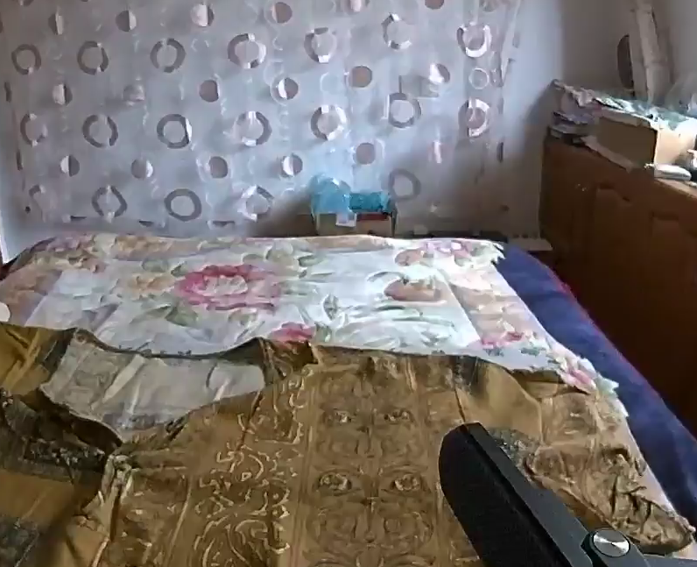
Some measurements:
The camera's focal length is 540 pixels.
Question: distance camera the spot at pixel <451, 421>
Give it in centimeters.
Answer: 38.3 centimeters

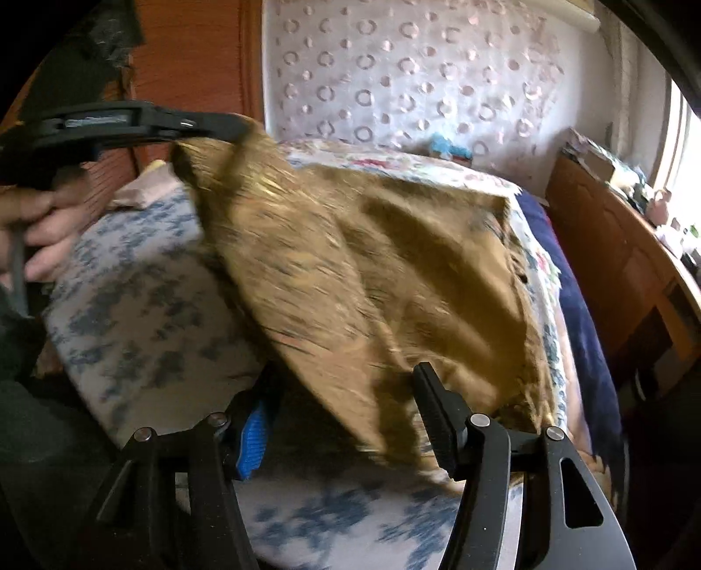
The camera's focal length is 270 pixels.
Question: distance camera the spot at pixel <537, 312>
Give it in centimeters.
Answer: 23.7 centimeters

